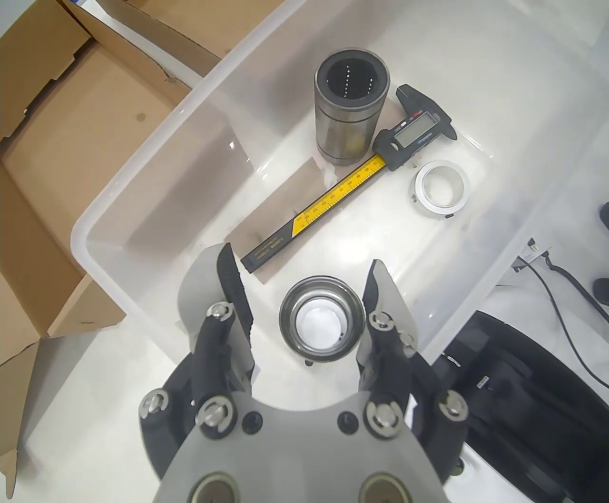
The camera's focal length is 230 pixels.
Determine whether point <462, 176> is positioned farther from the camera than point <178, 340>. Answer yes or no.
yes
nearer the camera? point <181, 31> or point <185, 125>
point <185, 125>
closer one? point <135, 228> / point <430, 276>
point <135, 228>
What's the as-the-crow-flies distance from point <135, 228> to point <185, 125>?
3 inches
What's the 3D distance point <368, 43> to point <181, 31>?
9 inches
what is distance of point <368, 43> to the camera
9 inches
